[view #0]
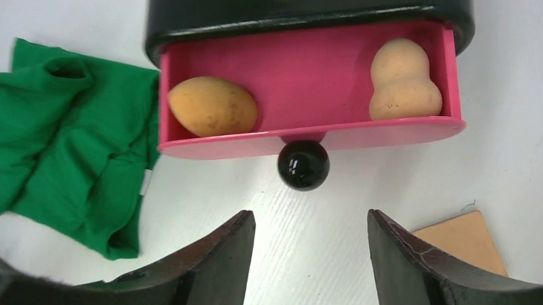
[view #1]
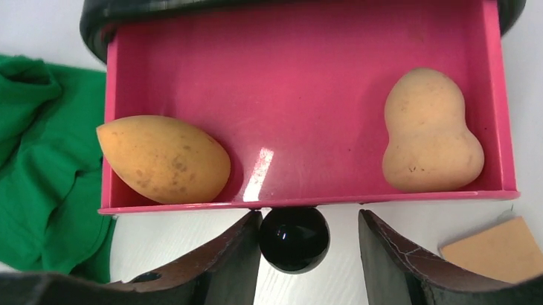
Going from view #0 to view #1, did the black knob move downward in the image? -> yes
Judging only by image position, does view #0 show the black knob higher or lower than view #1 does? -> higher
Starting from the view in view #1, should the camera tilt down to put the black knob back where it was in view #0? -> yes
